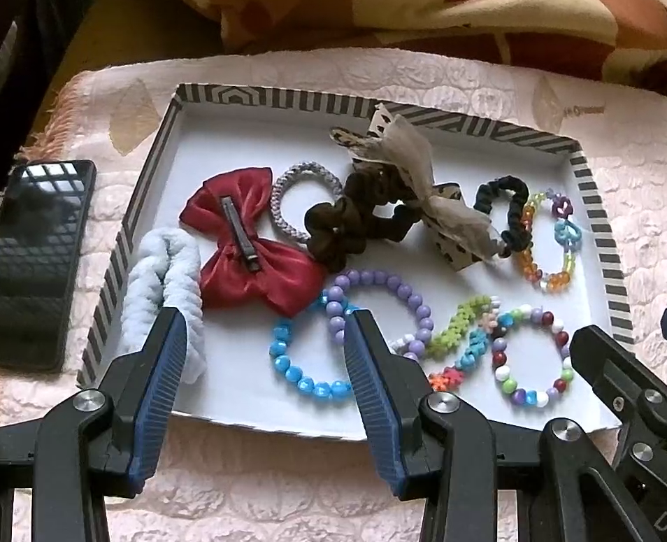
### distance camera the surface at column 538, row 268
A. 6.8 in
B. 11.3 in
B

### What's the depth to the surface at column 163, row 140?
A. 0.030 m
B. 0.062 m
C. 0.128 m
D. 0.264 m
D

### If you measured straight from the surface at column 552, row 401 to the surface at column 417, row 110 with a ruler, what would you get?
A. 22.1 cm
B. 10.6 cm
A

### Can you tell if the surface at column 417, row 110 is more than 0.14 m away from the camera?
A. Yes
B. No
A

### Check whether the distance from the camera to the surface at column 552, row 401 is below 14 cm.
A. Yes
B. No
B

